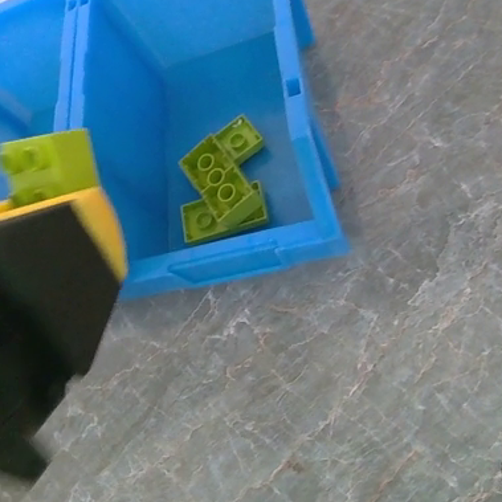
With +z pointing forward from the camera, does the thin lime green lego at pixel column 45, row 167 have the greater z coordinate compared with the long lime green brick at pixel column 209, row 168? no
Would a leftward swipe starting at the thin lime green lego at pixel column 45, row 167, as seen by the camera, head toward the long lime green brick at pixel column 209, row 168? no
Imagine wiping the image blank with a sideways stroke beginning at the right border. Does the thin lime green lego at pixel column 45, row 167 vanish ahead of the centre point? no
